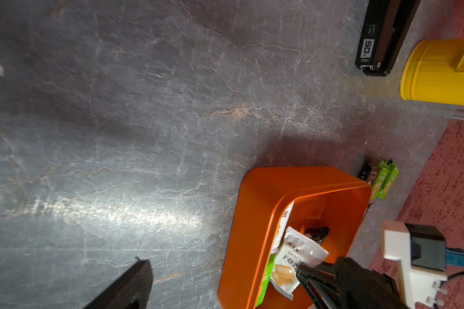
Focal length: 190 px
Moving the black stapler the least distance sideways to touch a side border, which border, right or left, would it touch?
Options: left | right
right
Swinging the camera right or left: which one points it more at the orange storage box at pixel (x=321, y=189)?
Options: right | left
right
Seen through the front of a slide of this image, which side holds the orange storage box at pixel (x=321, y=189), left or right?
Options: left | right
right
